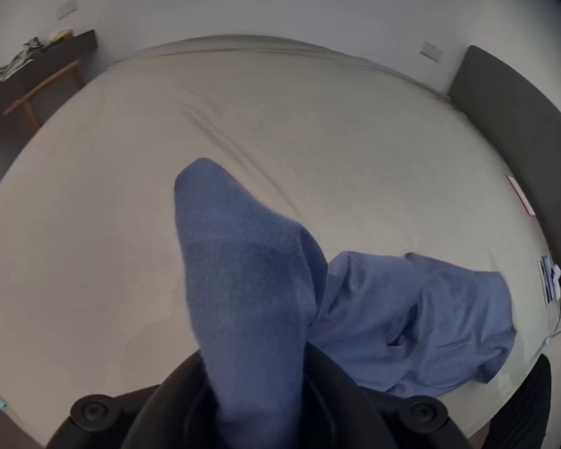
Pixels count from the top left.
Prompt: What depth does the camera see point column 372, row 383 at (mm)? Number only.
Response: 143

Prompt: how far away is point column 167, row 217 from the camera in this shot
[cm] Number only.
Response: 21.5

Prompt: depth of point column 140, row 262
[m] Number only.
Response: 0.182

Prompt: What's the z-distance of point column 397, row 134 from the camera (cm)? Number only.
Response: 40.4

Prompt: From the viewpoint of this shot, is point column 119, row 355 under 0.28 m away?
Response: Yes.

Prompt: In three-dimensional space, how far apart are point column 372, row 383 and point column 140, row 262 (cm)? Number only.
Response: 25.4

